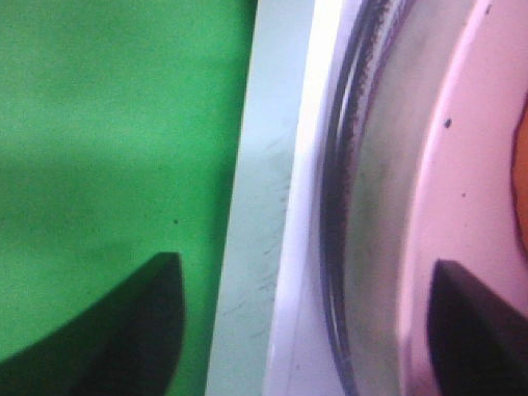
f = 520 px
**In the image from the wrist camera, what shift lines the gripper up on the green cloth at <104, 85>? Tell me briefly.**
It needs 5.5 centimetres to the left and 4.1 centimetres up.

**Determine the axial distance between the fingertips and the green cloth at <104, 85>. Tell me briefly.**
3.6 centimetres in the pointing direction.

